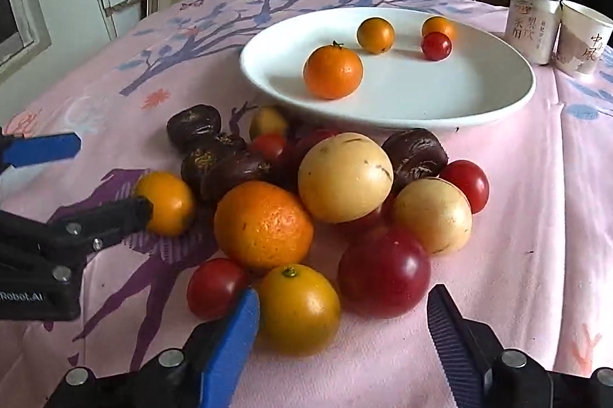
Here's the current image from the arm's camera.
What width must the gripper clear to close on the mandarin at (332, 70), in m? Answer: Something like 0.045 metres.
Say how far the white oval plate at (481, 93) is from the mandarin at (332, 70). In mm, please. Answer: About 133 millimetres apart.
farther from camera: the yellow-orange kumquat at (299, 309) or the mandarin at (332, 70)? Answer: The mandarin, by depth.
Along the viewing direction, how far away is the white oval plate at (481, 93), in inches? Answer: Depth: 10.7 inches.
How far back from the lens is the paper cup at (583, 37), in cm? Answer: Close to 28.2 centimetres.
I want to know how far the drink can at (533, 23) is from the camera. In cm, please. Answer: Around 30.4 centimetres.
